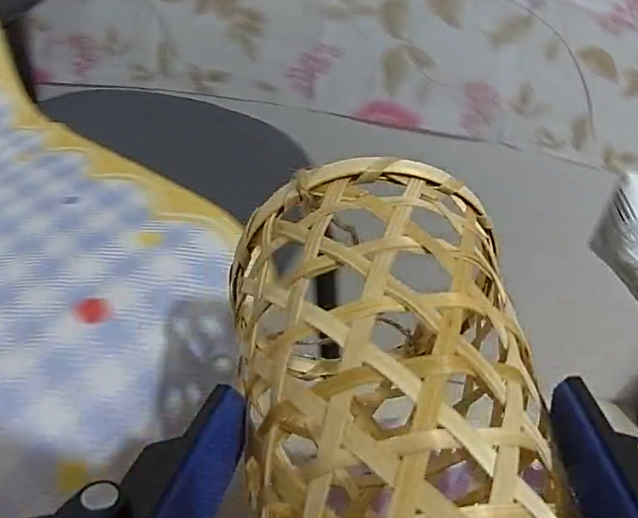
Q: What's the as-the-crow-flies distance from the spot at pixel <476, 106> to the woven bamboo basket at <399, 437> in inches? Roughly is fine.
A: 21 inches
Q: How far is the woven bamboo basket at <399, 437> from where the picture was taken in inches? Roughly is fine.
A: 3 inches
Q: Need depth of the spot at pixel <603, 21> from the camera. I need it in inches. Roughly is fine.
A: 18 inches
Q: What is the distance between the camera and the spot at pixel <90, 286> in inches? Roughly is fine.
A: 9 inches
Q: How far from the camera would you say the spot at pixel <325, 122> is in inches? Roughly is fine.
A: 23 inches
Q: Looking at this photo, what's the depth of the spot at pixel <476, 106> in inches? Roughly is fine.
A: 22 inches
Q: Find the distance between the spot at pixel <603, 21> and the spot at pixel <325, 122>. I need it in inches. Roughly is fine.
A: 13 inches
